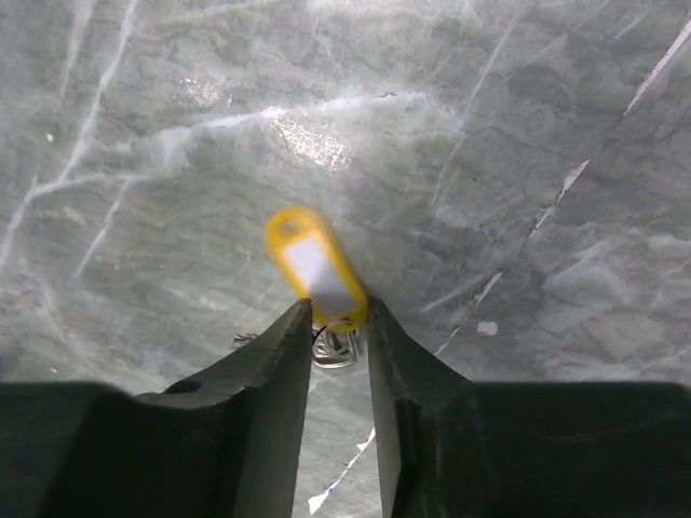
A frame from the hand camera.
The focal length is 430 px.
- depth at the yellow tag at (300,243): 14.3 cm
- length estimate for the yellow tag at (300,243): 4.9 cm
